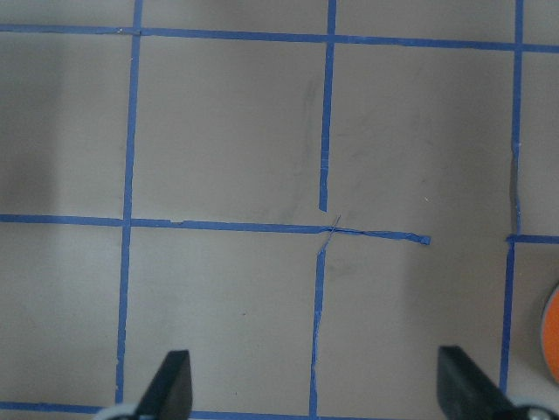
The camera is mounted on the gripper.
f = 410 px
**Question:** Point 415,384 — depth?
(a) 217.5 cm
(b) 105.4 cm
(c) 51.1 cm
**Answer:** c

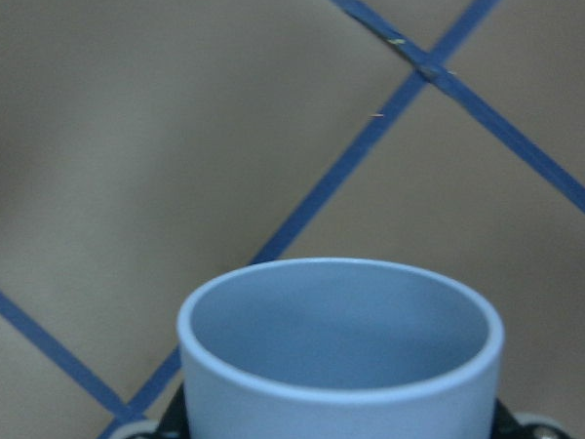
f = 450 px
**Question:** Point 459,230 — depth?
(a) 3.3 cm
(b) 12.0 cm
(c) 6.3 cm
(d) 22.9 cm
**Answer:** d

